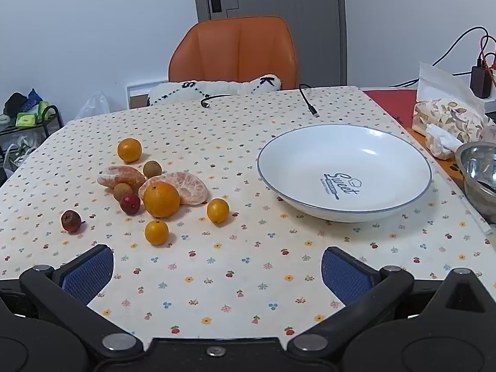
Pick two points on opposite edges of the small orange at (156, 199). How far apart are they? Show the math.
Physical span ≈ 4.1 cm
Edges: (143, 200), (180, 198)
Span in the image = √((180 - 143)² + (200 - 198)²) = 37 px
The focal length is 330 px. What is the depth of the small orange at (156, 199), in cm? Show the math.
Distance from the camera = focal length × physical span / span in the image = 330 × 4.1 / 37 = 36.6 cm
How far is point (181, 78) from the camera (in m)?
1.135
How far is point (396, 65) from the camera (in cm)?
125.3
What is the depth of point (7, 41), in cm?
171.4
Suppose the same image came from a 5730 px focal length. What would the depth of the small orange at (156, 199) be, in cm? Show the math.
Distance from the camera = focal length × physical span / span in the image = 5730 × 4.1 / 37 = 634.9 cm
